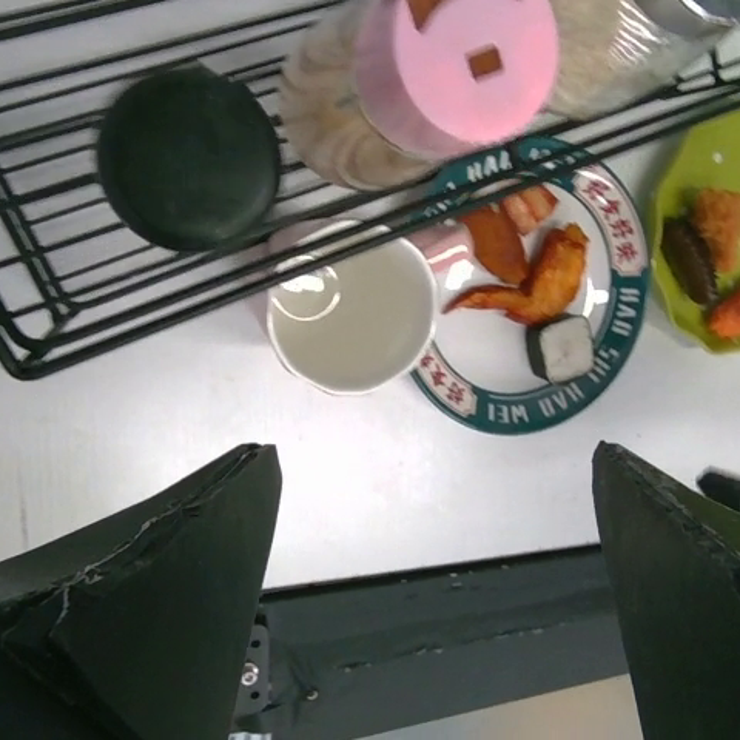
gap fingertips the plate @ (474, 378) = 317mm
